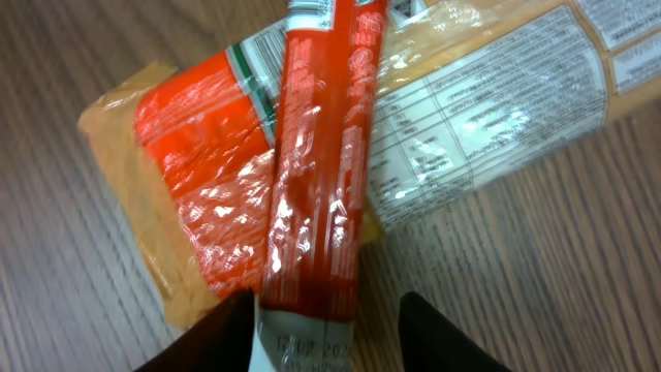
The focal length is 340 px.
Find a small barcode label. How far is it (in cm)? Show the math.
Position in the image: (317, 21)
Edge pixels: (289, 15), (334, 15)
Span in pixels = 334 - 289 = 45 px
Actual span ≈ 1.3 cm
Depth = focal length · actual span / span in pixels = 340 · 1.3 / 45 = 9.8 cm
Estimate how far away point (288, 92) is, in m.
0.10
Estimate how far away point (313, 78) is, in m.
0.10
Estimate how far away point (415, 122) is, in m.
0.10
